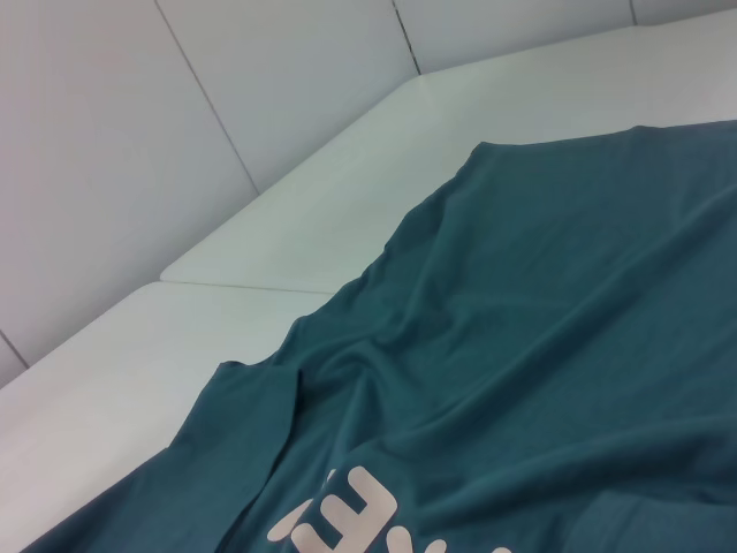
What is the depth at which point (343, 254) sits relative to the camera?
712mm

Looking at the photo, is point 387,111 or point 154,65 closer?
point 154,65

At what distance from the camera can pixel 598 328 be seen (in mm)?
438

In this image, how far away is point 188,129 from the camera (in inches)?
37.70

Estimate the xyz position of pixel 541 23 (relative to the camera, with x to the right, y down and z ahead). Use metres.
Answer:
(0.239, -0.365, 1.007)

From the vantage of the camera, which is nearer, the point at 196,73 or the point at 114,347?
the point at 114,347

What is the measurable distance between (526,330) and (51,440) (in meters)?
0.442

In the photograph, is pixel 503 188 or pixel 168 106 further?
pixel 168 106

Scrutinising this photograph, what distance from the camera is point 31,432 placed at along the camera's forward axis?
0.667m

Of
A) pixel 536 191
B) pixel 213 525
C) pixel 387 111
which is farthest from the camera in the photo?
pixel 387 111

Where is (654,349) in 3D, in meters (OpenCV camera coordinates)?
(0.161, 0.041, 0.405)

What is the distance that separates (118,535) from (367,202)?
457 mm

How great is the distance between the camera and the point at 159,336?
0.733 metres

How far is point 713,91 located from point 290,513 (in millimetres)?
543

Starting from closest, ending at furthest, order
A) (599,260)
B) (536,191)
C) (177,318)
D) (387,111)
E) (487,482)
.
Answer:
(487,482) → (599,260) → (536,191) → (177,318) → (387,111)

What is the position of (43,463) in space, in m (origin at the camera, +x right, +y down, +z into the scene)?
(-0.285, 0.159, 0.606)

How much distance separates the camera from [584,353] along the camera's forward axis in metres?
0.426

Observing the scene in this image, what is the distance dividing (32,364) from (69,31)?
0.404 meters

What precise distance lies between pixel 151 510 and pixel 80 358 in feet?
1.169

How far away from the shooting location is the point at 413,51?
1.188m

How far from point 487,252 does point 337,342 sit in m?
0.144

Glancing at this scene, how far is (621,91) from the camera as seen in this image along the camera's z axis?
2.485 feet

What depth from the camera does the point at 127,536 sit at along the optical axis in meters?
0.459
